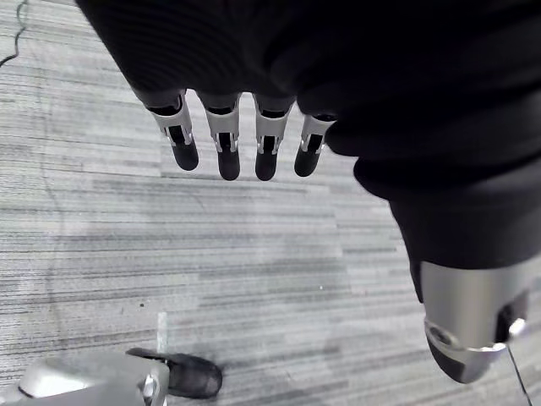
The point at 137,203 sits 57.7 cm from the camera.
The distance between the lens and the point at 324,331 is 58.2 cm.
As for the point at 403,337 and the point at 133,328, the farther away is the point at 403,337.
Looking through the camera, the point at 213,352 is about 50.9 cm away.
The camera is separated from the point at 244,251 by 60.2 cm.
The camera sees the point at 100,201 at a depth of 55.7 cm.
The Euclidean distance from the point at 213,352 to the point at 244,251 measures 21.3 cm.
